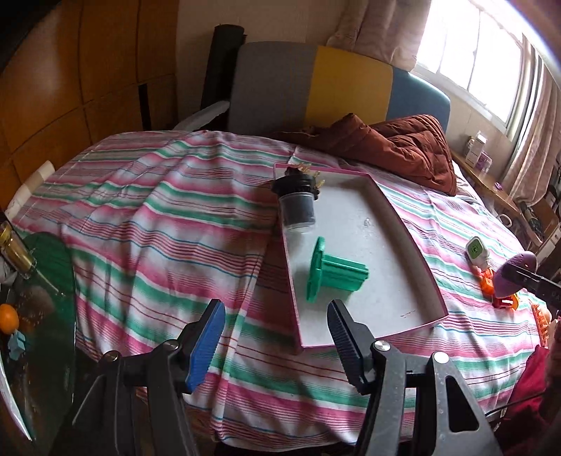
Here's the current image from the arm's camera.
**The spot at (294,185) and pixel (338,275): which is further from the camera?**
spot at (294,185)

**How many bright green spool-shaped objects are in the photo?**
One

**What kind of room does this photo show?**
A bedroom

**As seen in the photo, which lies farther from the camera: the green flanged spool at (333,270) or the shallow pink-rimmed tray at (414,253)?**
shallow pink-rimmed tray

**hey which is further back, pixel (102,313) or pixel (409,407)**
pixel (102,313)

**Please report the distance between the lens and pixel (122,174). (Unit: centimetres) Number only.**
35.6

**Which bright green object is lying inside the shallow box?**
A spool-shaped object

